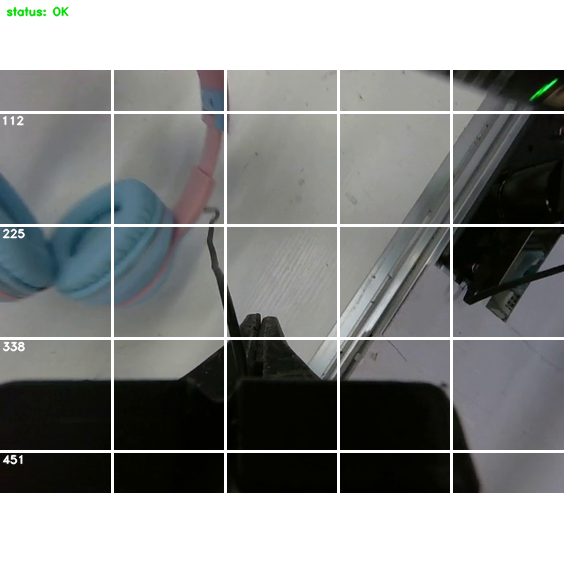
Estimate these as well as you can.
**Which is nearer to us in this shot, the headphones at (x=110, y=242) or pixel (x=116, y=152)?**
the headphones at (x=110, y=242)

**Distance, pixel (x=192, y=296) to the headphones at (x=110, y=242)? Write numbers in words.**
five inches

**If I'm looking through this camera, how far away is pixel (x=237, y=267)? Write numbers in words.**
thirteen inches

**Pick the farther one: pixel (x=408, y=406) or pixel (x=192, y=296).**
pixel (x=192, y=296)

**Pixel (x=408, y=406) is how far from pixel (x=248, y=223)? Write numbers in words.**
twelve inches

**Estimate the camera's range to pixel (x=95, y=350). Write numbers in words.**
twelve inches

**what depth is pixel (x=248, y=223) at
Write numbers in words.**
thirteen inches

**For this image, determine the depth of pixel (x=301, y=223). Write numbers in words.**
thirteen inches

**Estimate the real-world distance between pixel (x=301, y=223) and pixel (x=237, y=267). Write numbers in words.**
three inches

